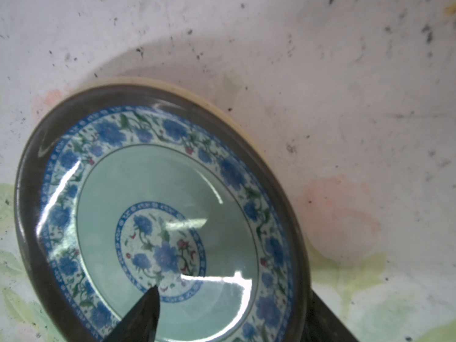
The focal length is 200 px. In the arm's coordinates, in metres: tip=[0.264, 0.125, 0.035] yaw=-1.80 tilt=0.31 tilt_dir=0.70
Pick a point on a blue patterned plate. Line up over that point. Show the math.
Blue patterned plate: pixel (163, 209)
Where the gripper would land: (229, 287)
Gap right in the image ≈ -0.034 m
Gap up in the image ≈ 0.035 m
Image right, in the arm's axes = (cos(yaw), sin(yaw)) = (cos(-1.80), sin(-1.80)) = (-0.227, -0.974)
Image up, in the arm's axes = (-sin(yaw), cos(yaw)) = (0.974, -0.227)
Move = gap right · image right + gap up · image up = -0.034 · (-0.227, -0.974) + 0.035 · (0.974, -0.227) = (0.042, 0.025) m
New position = tip + move = (0.264, 0.125) + (0.042, 0.025) = (0.306, 0.150) m
Distance to move = √(0.042² + 0.025²) = 0.049 m
Lined up before the move (within 0.02 m)? 0.049 ≥ 0.02, so no
